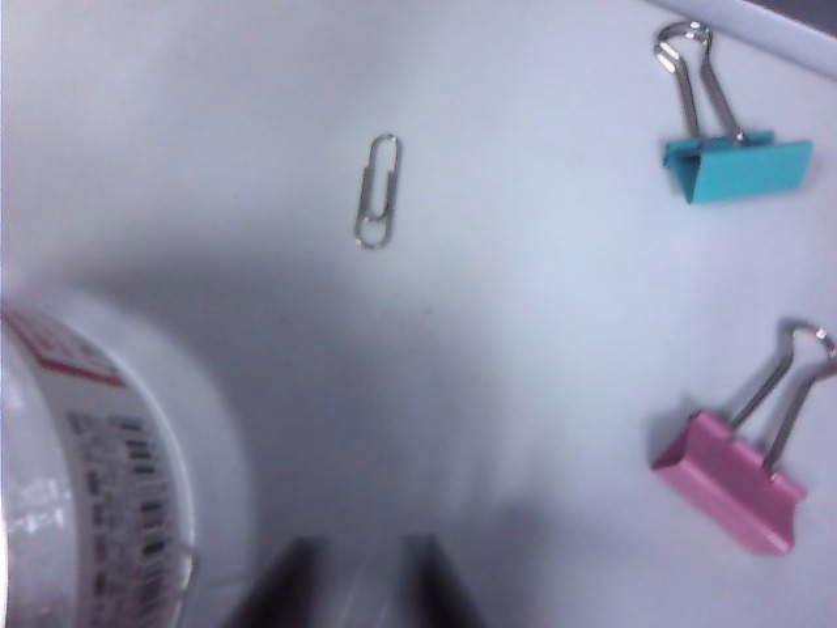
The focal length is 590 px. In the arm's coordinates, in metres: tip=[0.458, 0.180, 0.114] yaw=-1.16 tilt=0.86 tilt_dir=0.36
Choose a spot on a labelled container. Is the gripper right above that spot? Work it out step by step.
Labelled container: pixel (79, 484)
Going straight down, the gripper lands at: (375, 535)
Error right in the picture ≈ -0.036 m
Error up in the picture ≈ 0.008 m
Picture right, in the arm's axes = (cos(yaw), sin(yaw)) = (cos(-1.16), sin(-1.16)) = (0.399, -0.917)
Picture up, in the arm's axes = (-sin(yaw), cos(yaw)) = (0.917, 0.399)
Move = error right · picture right + error up · picture up = -0.036 · (0.399, -0.917) + 0.008 · (0.917, 0.399) = (-0.007, 0.036) m
Target = tip + move = (0.458, 0.180) + (-0.007, 0.036) = (0.451, 0.216) m
Length of the move = √((-0.007)² + 0.036²) = 0.037 m
Lined up (within 0.02 m)? 0.037 ≥ 0.02, so no
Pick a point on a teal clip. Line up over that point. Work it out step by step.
Teal clip: pixel (733, 164)
Going straight down, the gripper lands at: (375, 535)
Error right in the picture ≈ 0.074 m
Error up in the picture ≈ 0.077 m
Picture right, in the arm's axes = (cos(yaw), sin(yaw)) = (cos(-1.16), sin(-1.16)) = (0.399, -0.917)
Picture up, in the arm's axes = (-sin(yaw), cos(yaw)) = (0.917, 0.399)
Move = error right · picture right + error up · picture up = 0.074 · (0.399, -0.917) + 0.077 · (0.917, 0.399) = (0.100, -0.037) m
Target = tip + move = (0.458, 0.180) + (0.100, -0.037) = (0.558, 0.143) m
Length of the move = √(0.100² + (-0.037)²) = 0.107 m
Lined up already (within 0.02 m)? 0.107 ≥ 0.02, so no
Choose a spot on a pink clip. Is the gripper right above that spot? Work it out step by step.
Pink clip: pixel (733, 478)
Going straight down, the gripper lands at: (375, 535)
Error right in the picture ≈ 0.070 m
Error up in the picture ≈ 0.012 m
Picture right, in the arm's axes = (cos(yaw), sin(yaw)) = (cos(-1.16), sin(-1.16)) = (0.399, -0.917)
Picture up, in the arm's axes = (-sin(yaw), cos(yaw)) = (0.917, 0.399)
Move = error right · picture right + error up · picture up = 0.070 · (0.399, -0.917) + 0.012 · (0.917, 0.399) = (0.039, -0.059) m
Target = tip + move = (0.458, 0.180) + (0.039, -0.059) = (0.497, 0.121) m
Length of the move = √(0.039² + (-0.059)²) = 0.071 m
Lined up (within 0.02 m)? 0.071 ≥ 0.02, so no
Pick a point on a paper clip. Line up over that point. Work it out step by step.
Paper clip: pixel (377, 190)
Going straight down, the gripper lands at: (375, 535)
Error right in the picture ≈ -0.003 m
Error up in the picture ≈ 0.074 m
Picture right, in the arm's axes = (cos(yaw), sin(yaw)) = (cos(-1.16), sin(-1.16)) = (0.399, -0.917)
Picture up, in the arm's axes = (-sin(yaw), cos(yaw)) = (0.917, 0.399)
Move = error right · picture right + error up · picture up = -0.003 · (0.399, -0.917) + 0.074 · (0.917, 0.399) = (0.067, 0.032) m
Target = tip + move = (0.458, 0.180) + (0.067, 0.032) = (0.525, 0.212) m
Length of the move = √(0.067² + 0.032²) = 0.074 m
Lined up already (within 0.02 m)? 0.074 ≥ 0.02, so no
